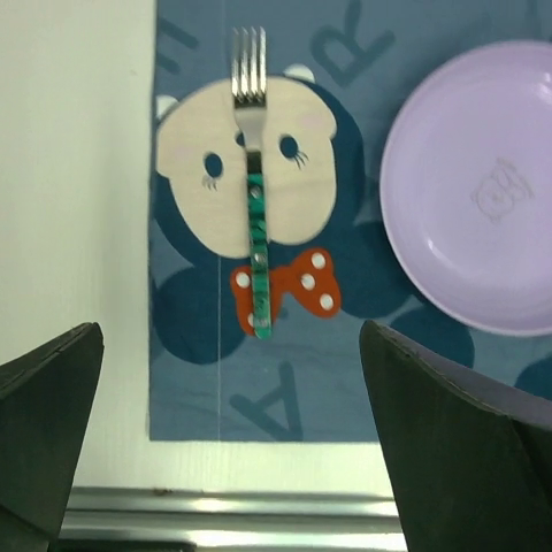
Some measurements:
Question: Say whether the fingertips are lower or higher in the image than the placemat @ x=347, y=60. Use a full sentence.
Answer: The fingertips are lower in the image.

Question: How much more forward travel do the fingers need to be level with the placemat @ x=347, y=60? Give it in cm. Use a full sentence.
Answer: To be level with the placemat @ x=347, y=60, the gripper must still advance 25.1 centimeters.

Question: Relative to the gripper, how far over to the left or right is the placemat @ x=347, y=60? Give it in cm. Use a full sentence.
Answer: The off-center distance of the placemat @ x=347, y=60 from the gripper centerline is 8.5 centimeters right.

